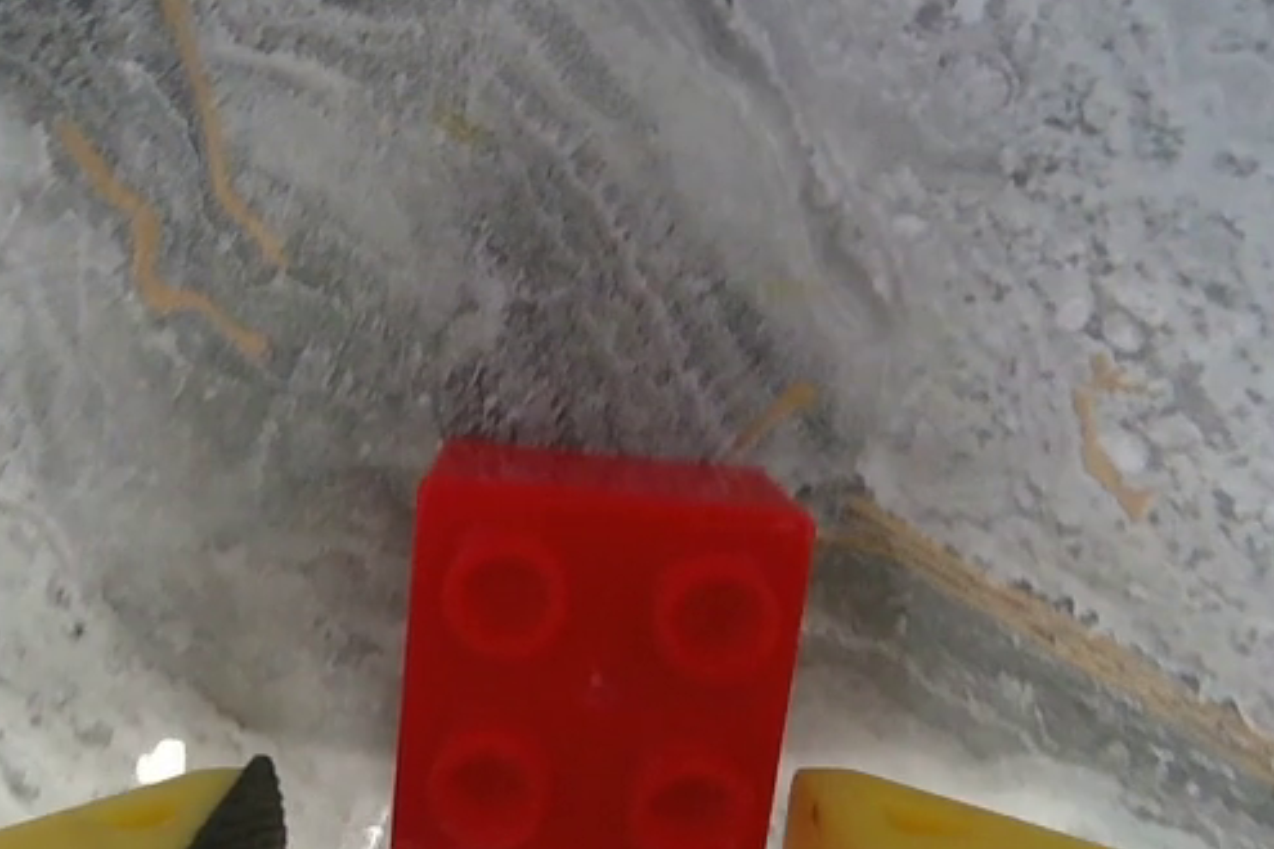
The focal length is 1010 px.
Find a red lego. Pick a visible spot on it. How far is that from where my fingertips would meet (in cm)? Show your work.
Where the fingertips would meet: pixel (526, 826), depth ~ 9.3 cm
Red lego: pixel (606, 613), depth ~ 8.0 cm
Ahead = object depth - fingertip depth = 8.0 - 9.3 = -1.3 cm
Right of the fingertips ~ 0.6 cm
Down from the fingertips ~ -2.2 cm
Distance = sqrt(ahead**2 + right**2 + down**2) = sqrt((-1.3)**2 + 0.6**2 + (-2.2)**2) = 2.6 cm
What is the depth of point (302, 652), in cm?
10.3
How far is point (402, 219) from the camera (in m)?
0.095
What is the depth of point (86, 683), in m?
0.104
